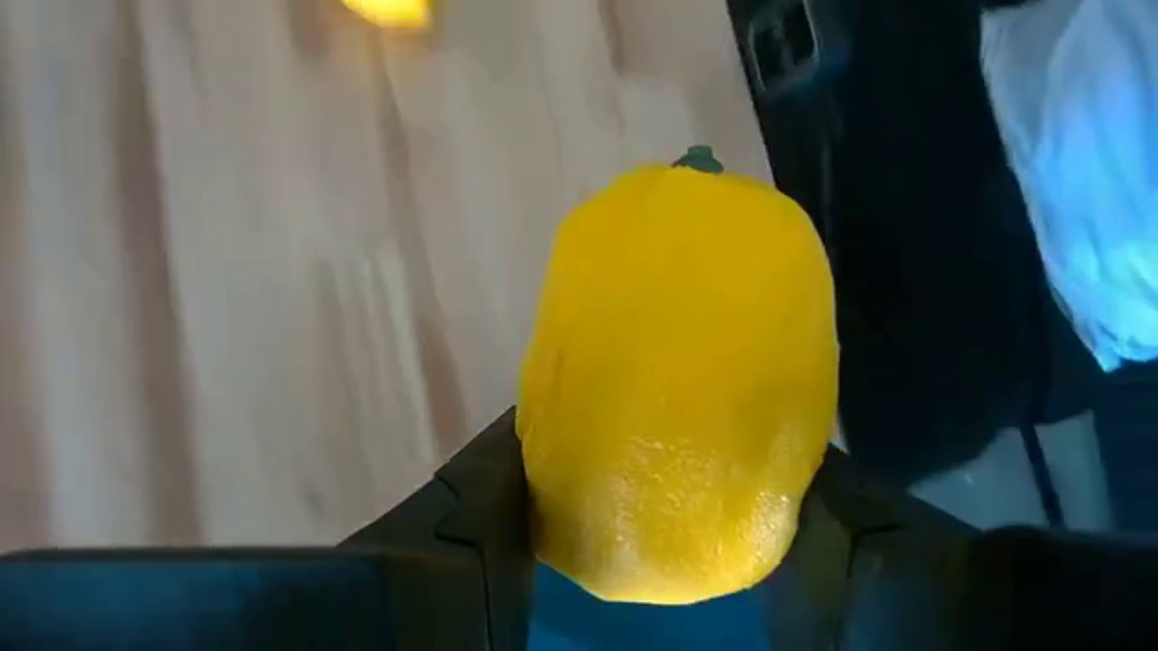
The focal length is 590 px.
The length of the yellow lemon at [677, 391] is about 2.3 inches.
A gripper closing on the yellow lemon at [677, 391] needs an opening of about 1.6 inches.
